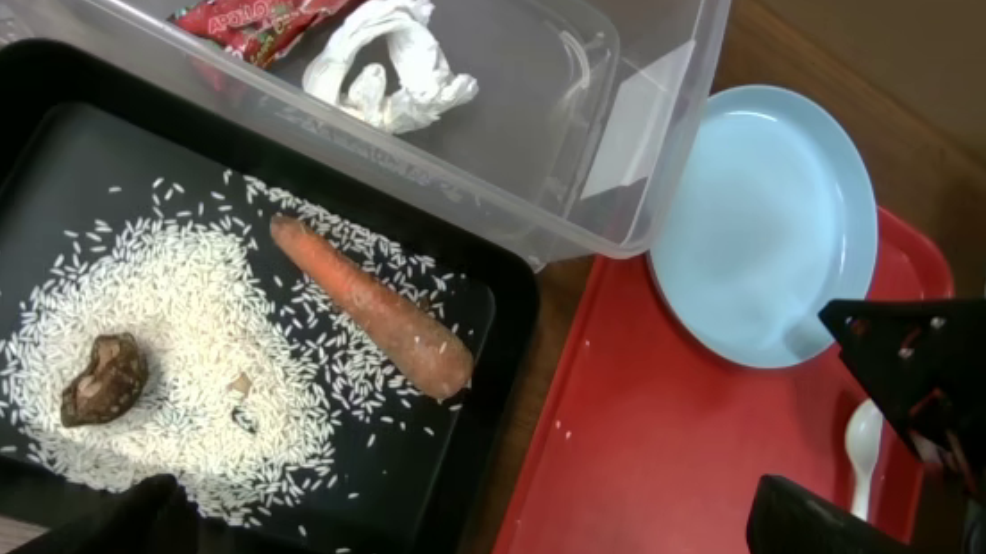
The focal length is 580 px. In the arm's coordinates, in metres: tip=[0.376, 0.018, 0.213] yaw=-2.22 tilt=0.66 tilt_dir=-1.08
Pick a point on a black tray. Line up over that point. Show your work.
Black tray: at (65, 129)
Where the gripper would land: (337, 419)
Offset right in the picture ≈ -0.136 m
Offset up in the picture ≈ 0.141 m
Picture right, in the arm's axes = (cos(yaw), sin(yaw)) = (cos(-2.22), sin(-2.22)) = (-0.605, -0.797)
Picture up, in the arm's axes = (-sin(yaw), cos(yaw)) = (0.797, -0.605)
Move = offset right · picture right + offset up · picture up = -0.136 · (-0.605, -0.797) + 0.141 · (0.797, -0.605) = (0.195, 0.023) m
New position = tip + move = (0.376, 0.018) + (0.195, 0.023) = (0.571, 0.041) m
Distance to move = √(0.195² + 0.023²) = 0.196 m
Lined up before the move (within 0.02 m)? 0.196 ≥ 0.02, so no
